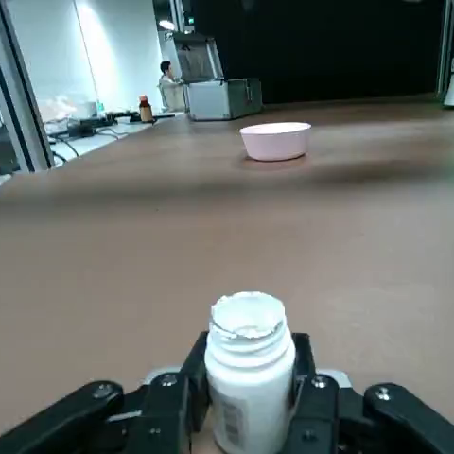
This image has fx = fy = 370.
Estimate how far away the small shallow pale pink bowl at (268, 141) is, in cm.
60.7
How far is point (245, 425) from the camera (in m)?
0.126
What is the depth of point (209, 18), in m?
1.545
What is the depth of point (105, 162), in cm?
70.4
